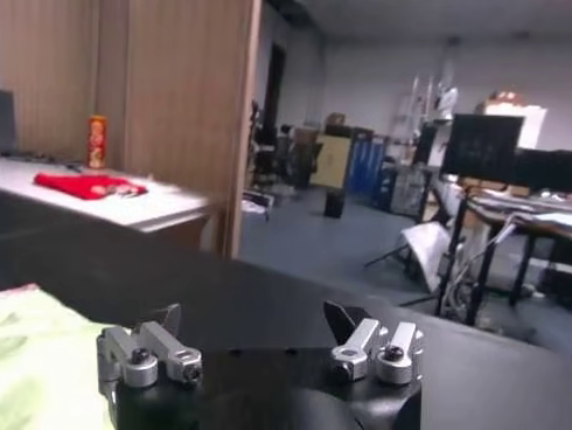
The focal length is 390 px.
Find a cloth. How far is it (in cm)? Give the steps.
Position in the image: (89, 187)
Edges: (43, 186), (146, 188)
Apparent size = sqrt((146 - 43)^2 + (188 - 186)^2) = 103 px
Physical size ≈ 28.2 cm
Depth = focal length * physical size / apparent size = 390 * 28.2 / 103 = 106.8 cm
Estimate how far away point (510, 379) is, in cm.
42.1
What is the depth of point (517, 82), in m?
6.21
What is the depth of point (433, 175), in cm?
341.6
